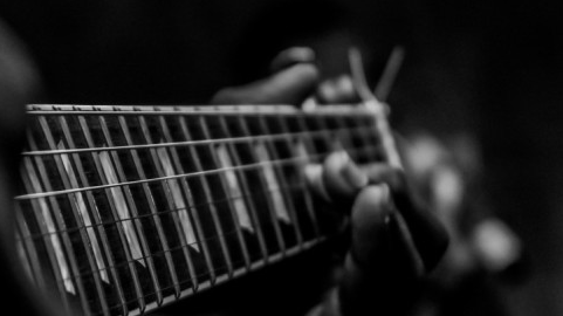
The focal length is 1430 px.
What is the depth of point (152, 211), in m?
0.402
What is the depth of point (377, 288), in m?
0.486
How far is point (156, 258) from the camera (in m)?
0.404
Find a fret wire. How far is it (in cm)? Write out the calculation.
Pixel: (77, 221)
Opposite edges: (42, 121), (98, 308)
Size in the image = √((98 - 42)² + (308 - 121)²) = 195 px
True size ≈ 5.2 cm
Depth = focal length · true size / size in the image = 1430 · 5.2 / 195 = 38.1 cm
